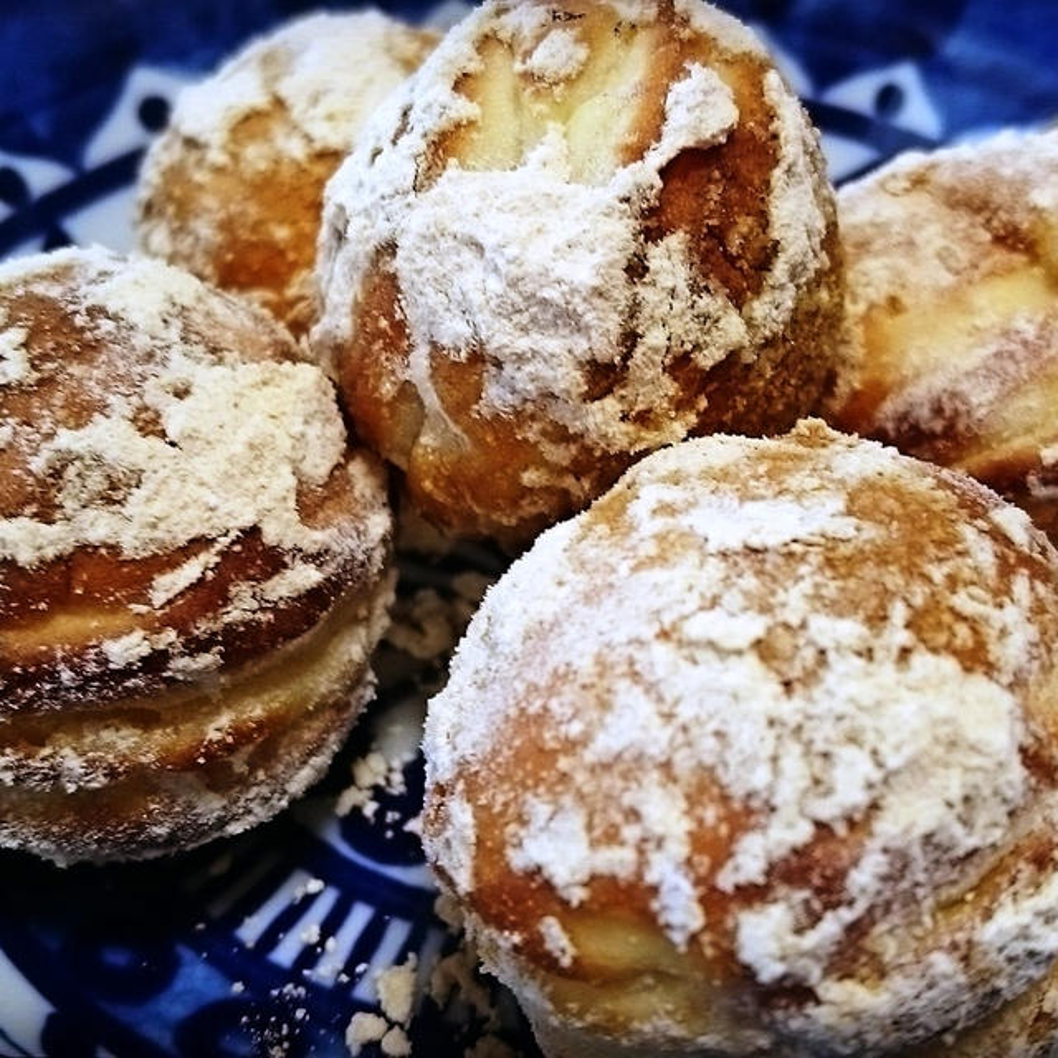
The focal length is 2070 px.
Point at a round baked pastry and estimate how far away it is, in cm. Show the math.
Position in the image: (270, 154)
Endpoints: (190, 270), (366, 12)
Span in pixels = √((366 − 190)² + (270 − 12)²) = 312 px
Actual span ≈ 4.2 cm
Depth = focal length × actual span / span in pixels = 2070 × 4.2 / 312 = 27.9 cm
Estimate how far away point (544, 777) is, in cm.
21.1
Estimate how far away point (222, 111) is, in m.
0.28
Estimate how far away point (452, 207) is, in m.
0.23
